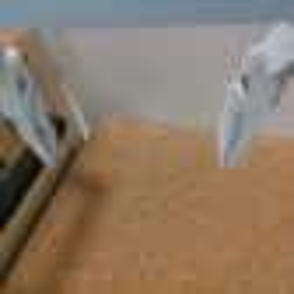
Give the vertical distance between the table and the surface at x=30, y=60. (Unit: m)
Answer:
It's 0.194 m up.
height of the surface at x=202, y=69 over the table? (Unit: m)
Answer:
Its height is 0.122 m.
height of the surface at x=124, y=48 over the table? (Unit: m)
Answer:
It's 0.152 m up.
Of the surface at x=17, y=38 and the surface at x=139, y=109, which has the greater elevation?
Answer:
The surface at x=17, y=38 is higher.
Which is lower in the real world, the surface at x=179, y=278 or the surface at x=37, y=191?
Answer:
It's the surface at x=179, y=278.
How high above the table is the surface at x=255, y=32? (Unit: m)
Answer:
Its height is 0.186 m.
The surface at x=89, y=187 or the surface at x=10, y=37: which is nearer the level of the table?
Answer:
It's the surface at x=89, y=187.
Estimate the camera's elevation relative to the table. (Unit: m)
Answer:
It's 0.478 m up.
